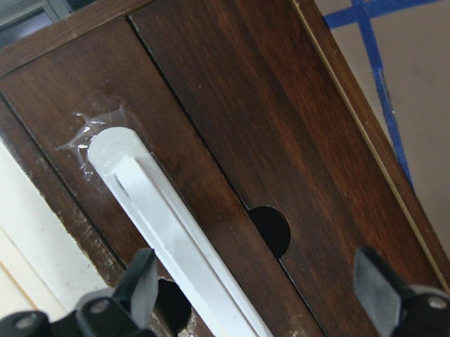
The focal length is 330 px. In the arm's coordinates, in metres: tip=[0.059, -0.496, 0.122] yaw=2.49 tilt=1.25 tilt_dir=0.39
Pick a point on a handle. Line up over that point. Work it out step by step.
Handle: pixel (162, 225)
Where the gripper would land: (446, 112)
Gap right in the image ≈ -0.035 m
Gap up in the image ≈ -0.002 m
Image right, in the arm's axes = (cos(yaw), sin(yaw)) = (cos(2.49), sin(2.49)) = (-0.795, 0.606)
Image up, in the arm's axes = (-sin(yaw), cos(yaw)) = (-0.606, -0.795)
Move = gap right · image right + gap up · image up = -0.035 · (-0.795, 0.606) + (-0.002) · (-0.606, -0.795) = (0.029, -0.020) m
Target = tip + move = (0.059, -0.496) + (0.029, -0.020) = (0.088, -0.516) m
Distance to move = √(0.029² + (-0.020)²) = 0.035 m
Lined up before the move (within 0.02 m)? 0.035 ≥ 0.02, so no
